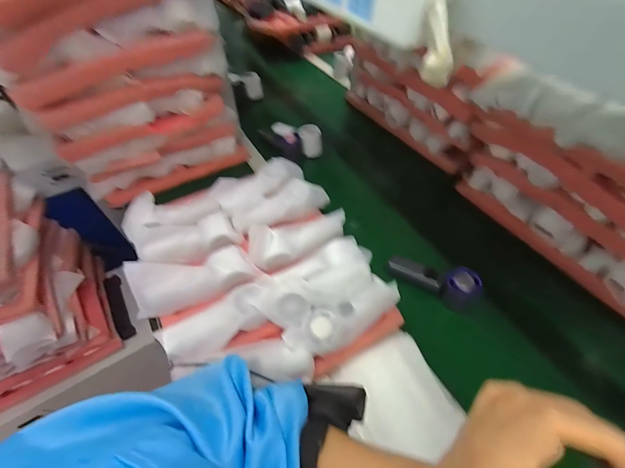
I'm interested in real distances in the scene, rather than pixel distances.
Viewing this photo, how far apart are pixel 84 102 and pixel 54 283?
396mm

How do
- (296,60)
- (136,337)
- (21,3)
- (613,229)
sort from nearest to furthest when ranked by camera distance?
1. (21,3)
2. (613,229)
3. (136,337)
4. (296,60)

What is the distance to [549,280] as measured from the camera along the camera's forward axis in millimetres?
573

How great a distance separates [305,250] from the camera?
1.622 feet

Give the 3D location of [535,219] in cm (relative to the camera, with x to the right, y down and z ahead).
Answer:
(45.0, -2.9, 57.8)

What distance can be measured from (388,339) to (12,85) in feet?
2.397

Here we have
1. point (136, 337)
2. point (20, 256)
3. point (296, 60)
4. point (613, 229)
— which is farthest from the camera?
point (296, 60)

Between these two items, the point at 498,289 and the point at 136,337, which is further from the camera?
the point at 136,337

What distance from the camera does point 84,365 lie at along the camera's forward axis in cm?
71.5

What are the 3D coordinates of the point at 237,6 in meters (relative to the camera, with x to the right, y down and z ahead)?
(-0.402, -1.219, 1.536)

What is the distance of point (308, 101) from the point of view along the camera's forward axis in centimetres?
142.4

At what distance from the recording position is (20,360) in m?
0.560

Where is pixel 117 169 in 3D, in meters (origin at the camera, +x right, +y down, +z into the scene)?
(-0.421, -0.138, 0.618)

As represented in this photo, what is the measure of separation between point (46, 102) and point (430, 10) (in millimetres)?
590

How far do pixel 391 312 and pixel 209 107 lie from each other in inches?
22.17

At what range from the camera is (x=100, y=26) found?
1.519ft

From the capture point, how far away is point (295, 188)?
0.556 m

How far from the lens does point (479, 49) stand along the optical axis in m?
0.533

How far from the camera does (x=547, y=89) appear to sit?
458 mm

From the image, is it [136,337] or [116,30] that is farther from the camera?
[136,337]

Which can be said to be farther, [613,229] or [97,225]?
[97,225]

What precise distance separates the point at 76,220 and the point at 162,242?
497 mm

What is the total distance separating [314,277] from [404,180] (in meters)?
0.597
